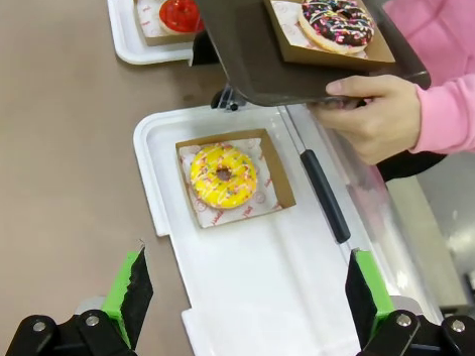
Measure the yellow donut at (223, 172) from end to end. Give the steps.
Physical span ≈ 9.2 cm
Endpoints: (191, 176), (256, 176)
Apparent span = 256 − 191 = 65 px
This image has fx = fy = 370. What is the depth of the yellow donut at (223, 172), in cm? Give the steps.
Depth = focal length × physical span ÷ apparent span = 370 × 9.2 ÷ 65 = 52.4 cm
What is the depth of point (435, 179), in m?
1.895
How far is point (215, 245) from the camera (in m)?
0.479
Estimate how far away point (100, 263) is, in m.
0.436
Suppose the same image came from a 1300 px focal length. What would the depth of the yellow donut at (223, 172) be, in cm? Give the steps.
Depth = focal length × physical span ÷ apparent span = 1300 × 9.2 ÷ 65 = 184.0 cm
